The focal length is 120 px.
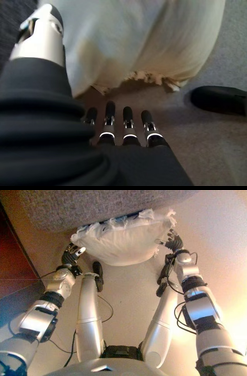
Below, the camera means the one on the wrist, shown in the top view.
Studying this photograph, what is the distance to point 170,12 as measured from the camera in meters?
0.126

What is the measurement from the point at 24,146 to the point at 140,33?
0.126 metres

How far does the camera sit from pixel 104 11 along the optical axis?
106mm

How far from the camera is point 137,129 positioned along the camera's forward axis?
1.424 feet

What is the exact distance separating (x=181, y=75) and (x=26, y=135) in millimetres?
315

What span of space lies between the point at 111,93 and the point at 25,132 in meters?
0.427

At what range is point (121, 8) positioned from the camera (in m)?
0.107

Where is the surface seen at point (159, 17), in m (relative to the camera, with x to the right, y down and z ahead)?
(0.046, -0.067, 0.121)

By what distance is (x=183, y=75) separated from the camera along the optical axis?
0.951 ft

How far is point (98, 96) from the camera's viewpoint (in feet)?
1.616

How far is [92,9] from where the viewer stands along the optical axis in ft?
0.344

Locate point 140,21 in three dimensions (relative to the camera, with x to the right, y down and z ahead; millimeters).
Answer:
(26, -61, 117)

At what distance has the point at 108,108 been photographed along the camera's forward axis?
15.3cm

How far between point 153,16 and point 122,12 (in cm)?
3.2

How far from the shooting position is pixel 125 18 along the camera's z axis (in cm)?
11.3

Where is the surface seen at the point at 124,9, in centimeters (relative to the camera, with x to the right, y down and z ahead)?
(1.0, -6.7, 10.7)
